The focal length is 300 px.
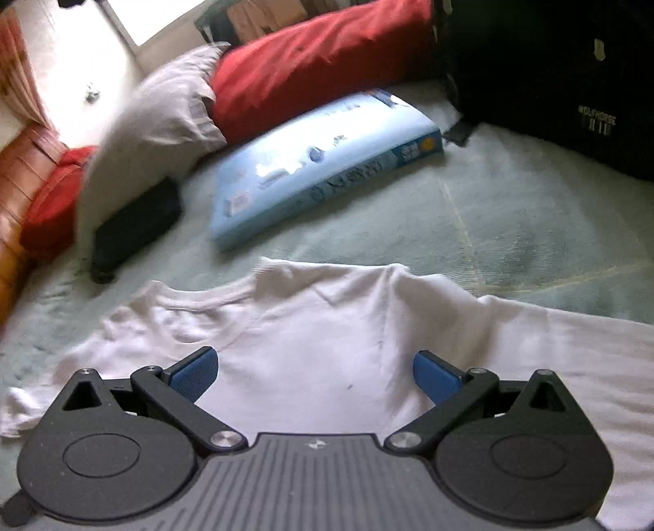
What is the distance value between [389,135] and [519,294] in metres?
0.194

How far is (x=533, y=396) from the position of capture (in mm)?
65

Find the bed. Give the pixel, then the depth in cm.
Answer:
(511, 229), 18.9 cm

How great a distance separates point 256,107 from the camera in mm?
441

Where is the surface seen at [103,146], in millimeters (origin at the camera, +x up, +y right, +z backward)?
(239, -381, -409)

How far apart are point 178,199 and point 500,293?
0.411 meters

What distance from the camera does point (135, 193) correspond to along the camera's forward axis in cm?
41.3

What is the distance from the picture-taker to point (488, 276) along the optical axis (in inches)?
6.89

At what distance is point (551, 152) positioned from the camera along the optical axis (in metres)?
0.217

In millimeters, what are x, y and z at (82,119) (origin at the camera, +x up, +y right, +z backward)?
(1024, -1495, -1307)

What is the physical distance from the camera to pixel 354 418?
145mm

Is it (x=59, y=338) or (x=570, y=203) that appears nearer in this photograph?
(x=570, y=203)

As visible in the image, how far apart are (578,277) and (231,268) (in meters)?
0.280

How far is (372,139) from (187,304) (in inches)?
9.33

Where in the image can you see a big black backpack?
(552, 74)

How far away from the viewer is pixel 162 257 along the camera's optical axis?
339 millimetres

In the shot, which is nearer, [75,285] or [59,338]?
[59,338]

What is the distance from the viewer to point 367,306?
7.26 inches

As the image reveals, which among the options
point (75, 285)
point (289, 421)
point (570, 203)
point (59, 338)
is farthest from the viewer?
point (75, 285)
